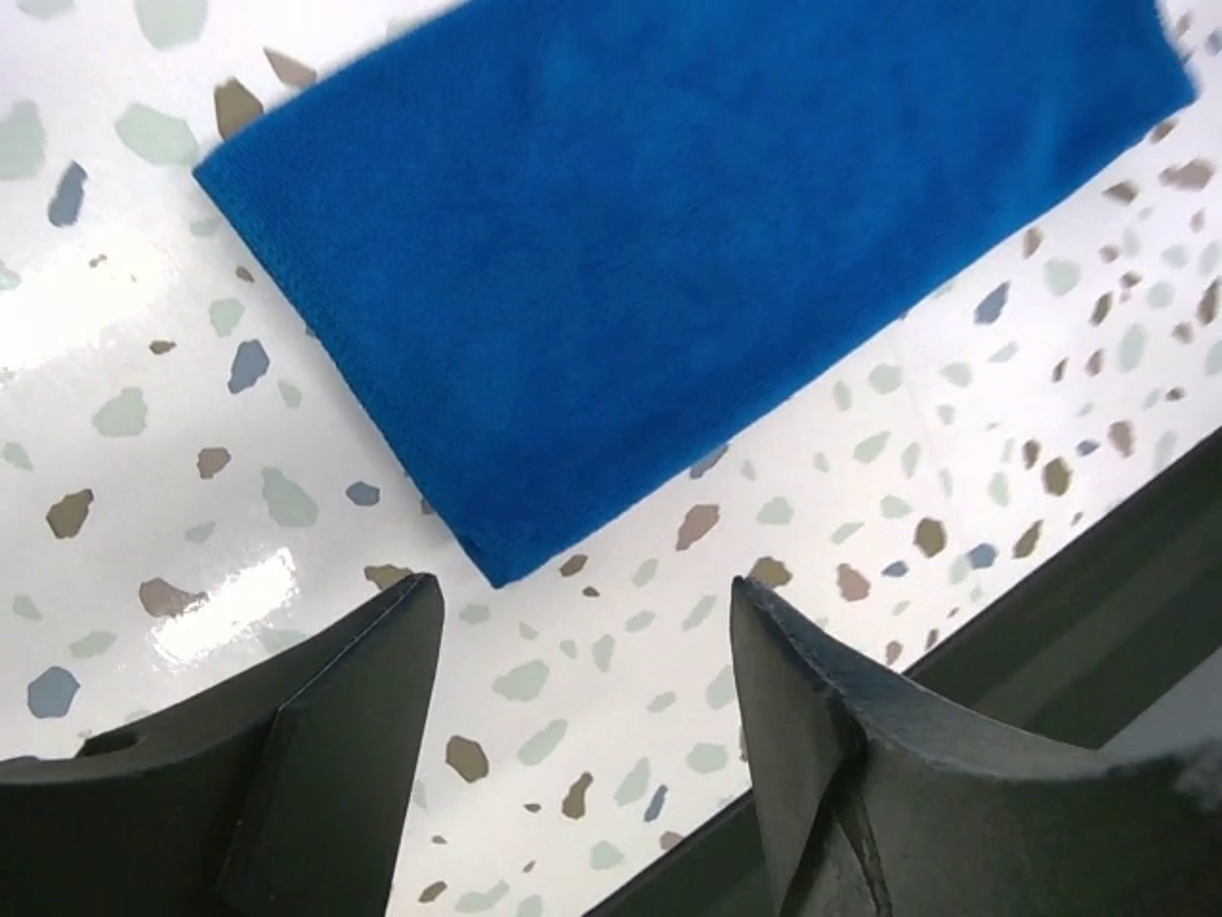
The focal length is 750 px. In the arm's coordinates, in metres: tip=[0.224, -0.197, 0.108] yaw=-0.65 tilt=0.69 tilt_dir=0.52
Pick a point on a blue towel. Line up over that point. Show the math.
Blue towel: at (575, 234)
Going straight down, the gripper lands at: (503, 483)
Gap right in the image: about 0.024 m
Gap up in the image: about 0.076 m
Image right, in the arm's axes = (cos(yaw), sin(yaw)) = (cos(-0.65), sin(-0.65)) = (0.796, -0.605)
Image up, in the arm's axes = (-sin(yaw), cos(yaw)) = (0.605, 0.796)
Move = gap right * image right + gap up * image up = 0.024 * (0.796, -0.605) + 0.076 * (0.605, 0.796) = (0.065, 0.046) m
Target = tip + move = (0.224, -0.197) + (0.065, 0.046) = (0.289, -0.151) m
Distance to move = sqrt(0.065^2 + 0.046^2) = 0.080 m
Already lined up (within 0.02 m)? 0.080 >= 0.02, so no
